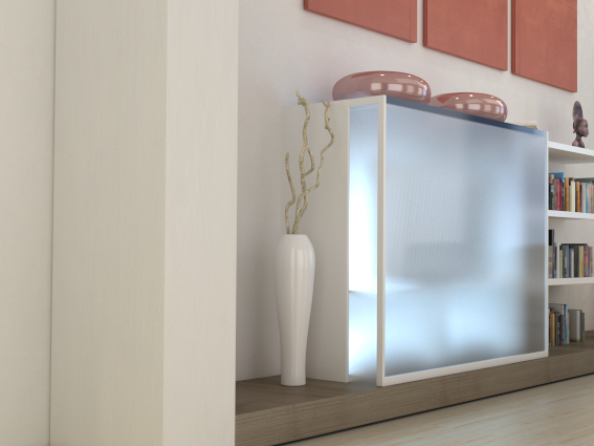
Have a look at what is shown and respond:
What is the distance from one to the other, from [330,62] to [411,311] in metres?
1.52

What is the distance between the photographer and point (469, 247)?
4985 millimetres

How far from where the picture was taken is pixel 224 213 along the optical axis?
3.65 m

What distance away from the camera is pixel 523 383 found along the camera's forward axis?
5329 mm

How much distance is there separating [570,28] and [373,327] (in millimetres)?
3955

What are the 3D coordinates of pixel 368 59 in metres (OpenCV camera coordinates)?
(0.42, -0.96, 5.45)

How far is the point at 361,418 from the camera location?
4241mm

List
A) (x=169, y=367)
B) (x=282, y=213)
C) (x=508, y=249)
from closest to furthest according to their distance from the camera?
(x=169, y=367)
(x=282, y=213)
(x=508, y=249)

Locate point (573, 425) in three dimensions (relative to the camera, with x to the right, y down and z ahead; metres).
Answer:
(1.29, 0.94, 4.23)

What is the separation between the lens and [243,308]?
15.4 feet

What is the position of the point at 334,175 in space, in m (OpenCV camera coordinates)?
(0.19, -0.24, 4.64)

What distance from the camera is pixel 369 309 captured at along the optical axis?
448 cm

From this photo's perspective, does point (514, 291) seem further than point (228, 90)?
Yes

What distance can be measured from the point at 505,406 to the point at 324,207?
1410 mm

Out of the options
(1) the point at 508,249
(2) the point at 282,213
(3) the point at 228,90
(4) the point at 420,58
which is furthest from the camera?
(4) the point at 420,58

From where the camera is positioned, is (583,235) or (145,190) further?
(583,235)

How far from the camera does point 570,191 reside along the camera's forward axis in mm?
6491

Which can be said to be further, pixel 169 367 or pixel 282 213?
pixel 282 213

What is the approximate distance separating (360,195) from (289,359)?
33.9 inches

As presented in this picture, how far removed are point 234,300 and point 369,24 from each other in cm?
236

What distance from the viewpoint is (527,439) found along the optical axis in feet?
12.9

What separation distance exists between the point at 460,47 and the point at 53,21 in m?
3.01

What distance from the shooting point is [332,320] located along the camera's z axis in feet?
15.2
